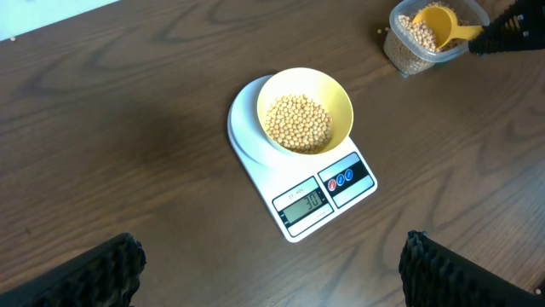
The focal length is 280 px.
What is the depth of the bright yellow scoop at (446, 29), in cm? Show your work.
Physical size ≈ 8.0 cm
Opposite edges: (417, 13), (463, 39)
Apparent size = √((463 − 417)² + (39 − 13)²) = 53 px
Distance from the camera = focal length × physical size / apparent size = 280 × 8.0 / 53 = 42.3 cm
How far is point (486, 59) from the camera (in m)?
0.513
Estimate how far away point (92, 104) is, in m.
0.395
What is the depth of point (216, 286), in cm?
33.5
